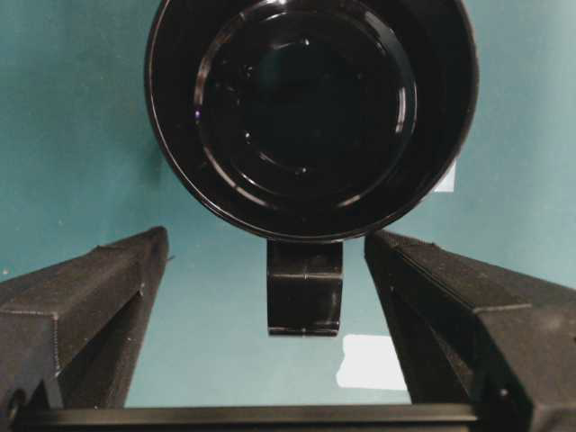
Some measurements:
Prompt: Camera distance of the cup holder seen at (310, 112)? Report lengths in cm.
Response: about 18.0 centimetres

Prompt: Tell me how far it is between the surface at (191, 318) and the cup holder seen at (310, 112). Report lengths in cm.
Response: about 8.2 centimetres

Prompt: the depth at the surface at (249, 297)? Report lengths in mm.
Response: about 198 millimetres

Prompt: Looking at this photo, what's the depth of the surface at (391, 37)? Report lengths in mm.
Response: about 164 millimetres

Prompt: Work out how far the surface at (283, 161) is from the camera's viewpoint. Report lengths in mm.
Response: about 180 millimetres

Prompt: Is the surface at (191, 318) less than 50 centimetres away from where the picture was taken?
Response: yes

